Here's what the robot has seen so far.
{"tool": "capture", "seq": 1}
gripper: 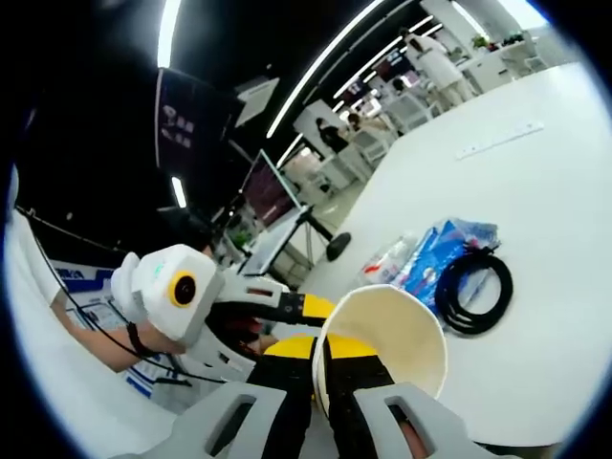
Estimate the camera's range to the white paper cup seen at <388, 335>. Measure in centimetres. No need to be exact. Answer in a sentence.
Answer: The depth of the white paper cup seen at <388, 335> is 12cm.
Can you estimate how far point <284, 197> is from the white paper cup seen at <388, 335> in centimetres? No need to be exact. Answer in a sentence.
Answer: The estimated distance from point <284, 197> to the white paper cup seen at <388, 335> is 59cm.
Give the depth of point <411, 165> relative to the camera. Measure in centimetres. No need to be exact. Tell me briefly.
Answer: Point <411, 165> sits 63cm from the camera.
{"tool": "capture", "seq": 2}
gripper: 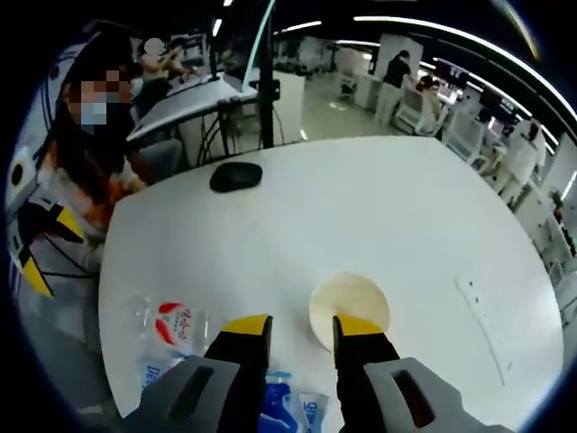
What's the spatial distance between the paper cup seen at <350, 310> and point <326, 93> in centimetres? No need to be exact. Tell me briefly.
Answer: Straight-line distance, the paper cup seen at <350, 310> to point <326, 93>: 467cm.
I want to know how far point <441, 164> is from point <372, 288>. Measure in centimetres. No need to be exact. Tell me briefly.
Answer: Point <372, 288> lies at a distance from point <441, 164> of about 59cm.
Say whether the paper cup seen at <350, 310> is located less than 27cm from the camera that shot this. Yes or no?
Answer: yes
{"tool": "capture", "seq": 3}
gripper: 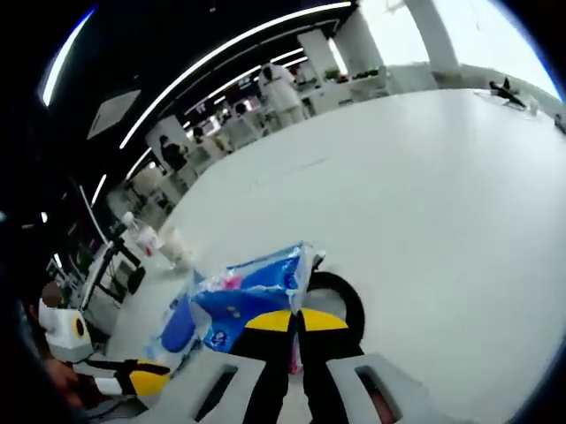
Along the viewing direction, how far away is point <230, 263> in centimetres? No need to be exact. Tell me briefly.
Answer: The camera sees point <230, 263> at a depth of 30cm.
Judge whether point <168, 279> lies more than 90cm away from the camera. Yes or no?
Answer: no
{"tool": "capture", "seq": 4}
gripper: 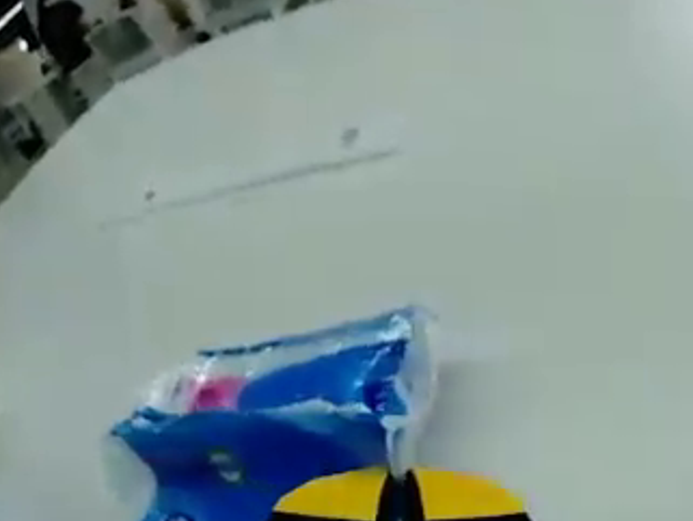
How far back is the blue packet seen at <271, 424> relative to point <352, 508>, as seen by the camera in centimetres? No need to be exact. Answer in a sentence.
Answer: Seen from the camera, the blue packet seen at <271, 424> lies further off than point <352, 508> by about 5cm.
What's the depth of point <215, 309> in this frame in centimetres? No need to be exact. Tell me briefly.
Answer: The camera's distance to point <215, 309> comes out to 26cm.
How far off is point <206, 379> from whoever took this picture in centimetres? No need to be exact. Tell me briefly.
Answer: The depth of point <206, 379> is 17cm.
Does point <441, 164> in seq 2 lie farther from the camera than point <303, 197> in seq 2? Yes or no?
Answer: yes
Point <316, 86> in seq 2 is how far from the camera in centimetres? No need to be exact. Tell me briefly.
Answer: The camera depth at point <316, 86> in seq 2 is 387cm.
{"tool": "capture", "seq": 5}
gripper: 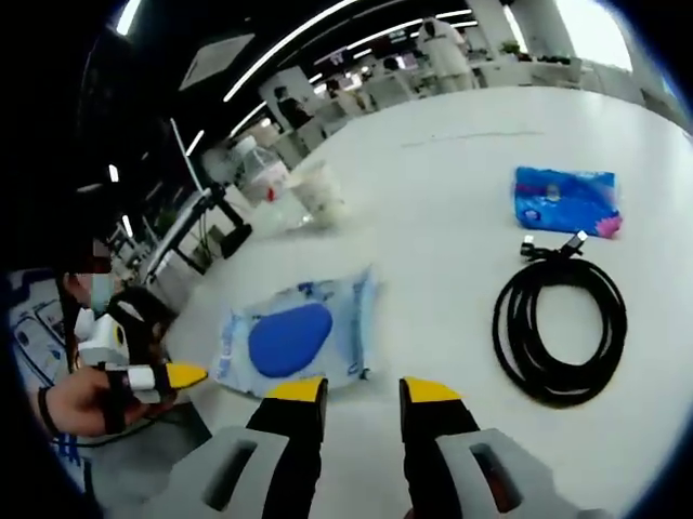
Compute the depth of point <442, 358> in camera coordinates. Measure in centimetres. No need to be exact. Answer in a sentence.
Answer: From the look of it, point <442, 358> is 14cm from the camera.
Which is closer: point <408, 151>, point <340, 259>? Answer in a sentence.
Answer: In the depth comparison of point <408, 151> and point <340, 259>, the closer one is point <340, 259>.
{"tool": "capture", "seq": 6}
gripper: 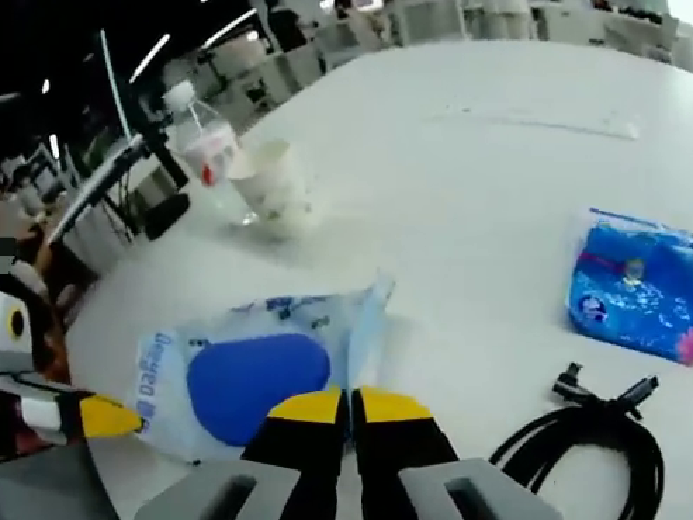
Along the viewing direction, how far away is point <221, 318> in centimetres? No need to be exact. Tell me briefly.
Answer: The estimated depth of point <221, 318> from the camera is 22cm.
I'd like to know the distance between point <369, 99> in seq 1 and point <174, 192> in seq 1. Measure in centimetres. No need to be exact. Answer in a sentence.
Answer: Taking depth into account, point <369, 99> in seq 1 and point <174, 192> in seq 1 are 394cm apart.
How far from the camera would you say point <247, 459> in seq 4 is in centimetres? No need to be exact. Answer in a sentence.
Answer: The camera sees point <247, 459> in seq 4 at a depth of 15cm.
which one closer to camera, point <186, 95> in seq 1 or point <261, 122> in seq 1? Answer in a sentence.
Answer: Between point <186, 95> in seq 1 and point <261, 122> in seq 1, the lens is nearest to point <186, 95> in seq 1.
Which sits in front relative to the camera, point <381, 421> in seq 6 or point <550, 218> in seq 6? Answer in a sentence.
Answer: Of point <381, 421> in seq 6 and point <550, 218> in seq 6, the one in front from the camera's view is point <381, 421> in seq 6.
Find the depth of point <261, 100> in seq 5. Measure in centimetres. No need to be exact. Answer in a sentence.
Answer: The photo places point <261, 100> in seq 5 at a depth of 356cm.
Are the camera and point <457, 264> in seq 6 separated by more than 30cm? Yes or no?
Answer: no
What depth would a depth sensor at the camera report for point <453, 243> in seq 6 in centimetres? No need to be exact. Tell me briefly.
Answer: Measured from the camera, point <453, 243> in seq 6 is 21cm away.
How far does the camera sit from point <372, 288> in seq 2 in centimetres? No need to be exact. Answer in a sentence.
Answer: In camera coordinates, point <372, 288> in seq 2 has a depth of 14cm.
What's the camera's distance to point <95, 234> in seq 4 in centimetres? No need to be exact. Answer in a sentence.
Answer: Seen from the camera, point <95, 234> in seq 4 lies at a depth of 39cm.
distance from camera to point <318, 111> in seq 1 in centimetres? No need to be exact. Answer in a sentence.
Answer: The camera's distance to point <318, 111> in seq 1 comes out to 441cm.
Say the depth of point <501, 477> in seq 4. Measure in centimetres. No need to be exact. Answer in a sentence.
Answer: The distance between the lens and point <501, 477> in seq 4 is 14cm.
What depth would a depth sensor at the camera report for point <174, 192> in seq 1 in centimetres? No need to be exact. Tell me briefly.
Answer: Point <174, 192> in seq 1 lies at roughly 307cm from the camera.
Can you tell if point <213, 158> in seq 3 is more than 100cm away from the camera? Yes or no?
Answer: yes
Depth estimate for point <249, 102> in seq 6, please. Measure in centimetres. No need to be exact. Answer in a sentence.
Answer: Relative to the camera, point <249, 102> in seq 6 sits at a depth of 373cm.
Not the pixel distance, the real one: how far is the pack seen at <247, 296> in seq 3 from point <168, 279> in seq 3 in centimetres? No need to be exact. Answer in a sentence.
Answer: The real-world distance between the pack seen at <247, 296> in seq 3 and point <168, 279> in seq 3 is approximately 35cm.
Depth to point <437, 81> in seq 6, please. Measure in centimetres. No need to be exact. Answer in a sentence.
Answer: From where the picture was taken, point <437, 81> in seq 6 is about 46cm away.
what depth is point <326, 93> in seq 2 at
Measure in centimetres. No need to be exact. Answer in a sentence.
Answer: Point <326, 93> in seq 2 has a depth from the camera of 358cm.
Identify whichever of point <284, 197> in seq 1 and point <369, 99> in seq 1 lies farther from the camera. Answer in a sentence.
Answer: Of point <284, 197> in seq 1 and point <369, 99> in seq 1, the more distant from the viewpoint is point <369, 99> in seq 1.
